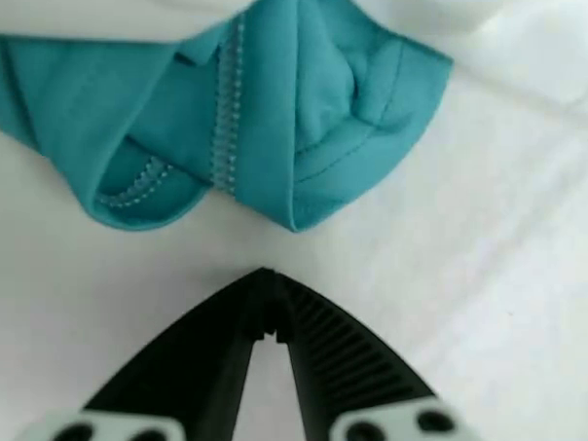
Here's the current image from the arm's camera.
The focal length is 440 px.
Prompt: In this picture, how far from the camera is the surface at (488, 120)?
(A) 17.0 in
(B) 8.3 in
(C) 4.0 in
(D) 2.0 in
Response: C

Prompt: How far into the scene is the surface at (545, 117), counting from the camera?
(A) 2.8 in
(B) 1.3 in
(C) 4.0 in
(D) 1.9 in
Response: C

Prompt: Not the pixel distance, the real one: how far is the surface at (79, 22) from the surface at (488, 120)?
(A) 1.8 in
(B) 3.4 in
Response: B

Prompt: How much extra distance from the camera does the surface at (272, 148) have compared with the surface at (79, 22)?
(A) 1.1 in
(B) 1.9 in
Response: A

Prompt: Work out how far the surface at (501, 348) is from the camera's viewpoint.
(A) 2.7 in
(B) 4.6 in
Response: B

